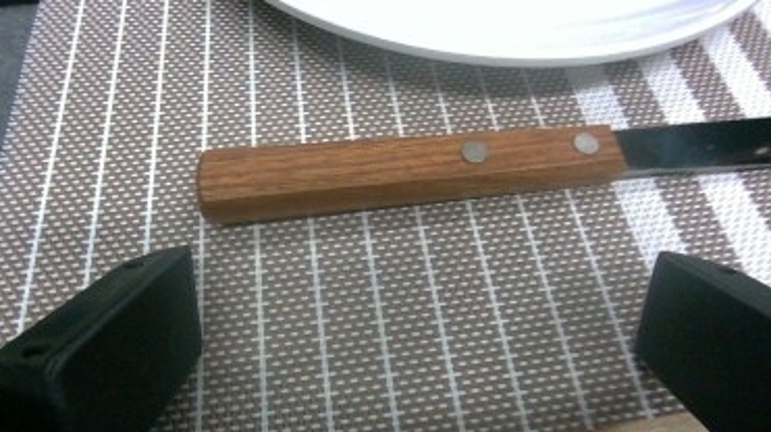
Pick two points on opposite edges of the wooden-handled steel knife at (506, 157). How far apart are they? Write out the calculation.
True span: about 1.5 cm
Opposite edges: (505, 129), (509, 193)
Span in pixels = sqrt((509 - 505)^2 + (193 - 129)^2) = 64 px
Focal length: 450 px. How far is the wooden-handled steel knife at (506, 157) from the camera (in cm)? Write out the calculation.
Depth = focal length * true span / span in pixels = 450 * 1.5 / 64 = 10.5 cm
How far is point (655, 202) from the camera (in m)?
0.113
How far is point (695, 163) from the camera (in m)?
0.112
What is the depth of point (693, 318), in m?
0.074
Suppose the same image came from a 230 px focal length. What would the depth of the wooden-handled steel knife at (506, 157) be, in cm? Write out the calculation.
Depth = focal length * true span / span in pixels = 230 * 1.5 / 64 = 5.4 cm
